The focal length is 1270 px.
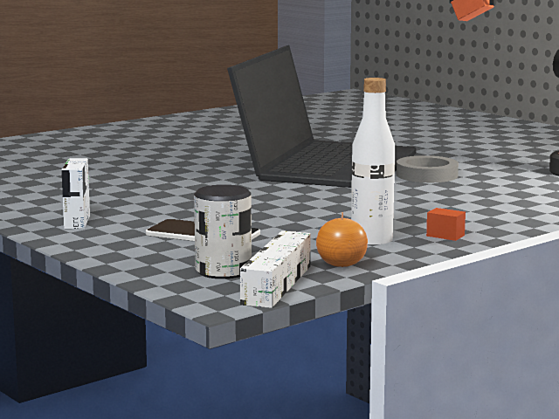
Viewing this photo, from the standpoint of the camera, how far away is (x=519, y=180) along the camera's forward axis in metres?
2.177

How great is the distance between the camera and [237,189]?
1649 mm

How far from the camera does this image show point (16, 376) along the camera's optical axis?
325.2 centimetres

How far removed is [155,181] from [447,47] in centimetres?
95.8

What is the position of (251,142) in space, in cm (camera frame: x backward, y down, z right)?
(-216.3, -11.4, -4.7)

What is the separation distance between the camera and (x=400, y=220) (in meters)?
1.922

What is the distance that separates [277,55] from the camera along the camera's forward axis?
7.715 feet

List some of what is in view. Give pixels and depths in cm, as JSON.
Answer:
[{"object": "can", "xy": [222, 230], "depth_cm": 162.1}]

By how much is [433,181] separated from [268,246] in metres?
0.615

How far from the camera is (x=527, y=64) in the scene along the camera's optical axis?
268.7 cm

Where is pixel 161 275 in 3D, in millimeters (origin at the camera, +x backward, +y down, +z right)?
(-1657, 86, -155)

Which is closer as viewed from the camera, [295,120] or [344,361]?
[295,120]

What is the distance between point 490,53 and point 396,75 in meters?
0.297

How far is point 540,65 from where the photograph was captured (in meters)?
2.662

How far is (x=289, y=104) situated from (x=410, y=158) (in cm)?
27.0

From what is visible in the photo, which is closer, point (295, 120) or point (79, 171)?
point (79, 171)

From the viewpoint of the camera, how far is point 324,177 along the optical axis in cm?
214.4

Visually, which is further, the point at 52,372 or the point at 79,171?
the point at 52,372
